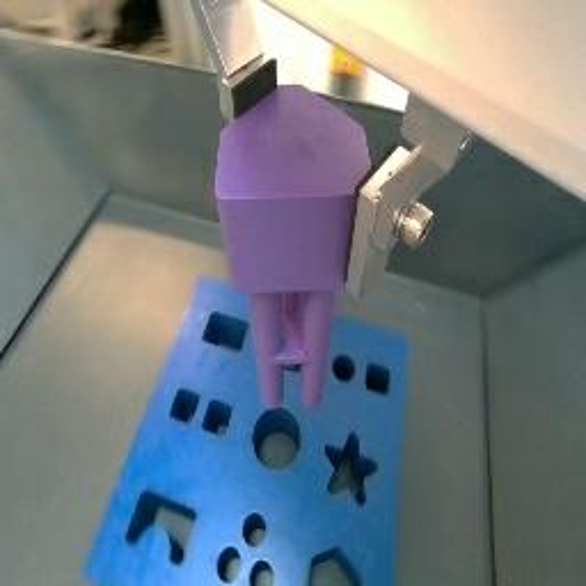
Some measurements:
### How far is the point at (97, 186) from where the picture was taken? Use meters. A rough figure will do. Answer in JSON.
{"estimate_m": 0.52}

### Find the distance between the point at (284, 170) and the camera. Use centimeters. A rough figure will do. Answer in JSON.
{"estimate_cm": 12}

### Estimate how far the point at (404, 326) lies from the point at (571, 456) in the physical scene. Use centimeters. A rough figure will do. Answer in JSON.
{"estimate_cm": 18}

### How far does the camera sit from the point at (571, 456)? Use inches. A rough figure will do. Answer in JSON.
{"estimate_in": 12}

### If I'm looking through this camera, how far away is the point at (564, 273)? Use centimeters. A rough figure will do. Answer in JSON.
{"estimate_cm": 37}

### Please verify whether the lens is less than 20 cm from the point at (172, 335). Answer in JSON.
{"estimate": false}

